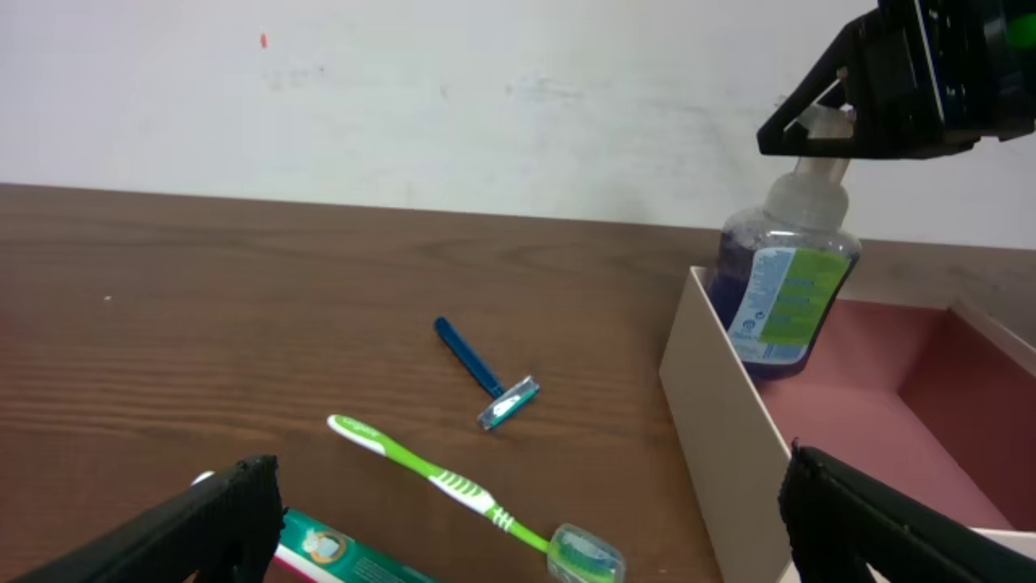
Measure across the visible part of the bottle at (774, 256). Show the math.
True size ≈ 7.2 cm
Edges: (722, 230), (837, 288)
Size in the image = sqrt((837 - 722)^2 + (288 - 230)^2) = 129 px
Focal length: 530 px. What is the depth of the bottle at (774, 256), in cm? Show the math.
Depth = focal length * true size / size in the image = 530 * 7.2 / 129 = 29.6 cm
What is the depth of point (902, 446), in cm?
35.2
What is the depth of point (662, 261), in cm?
55.7
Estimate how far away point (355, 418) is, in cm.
32.6
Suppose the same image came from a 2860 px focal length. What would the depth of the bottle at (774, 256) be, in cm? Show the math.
Depth = focal length * true size / size in the image = 2860 * 7.2 / 129 = 159.6 cm
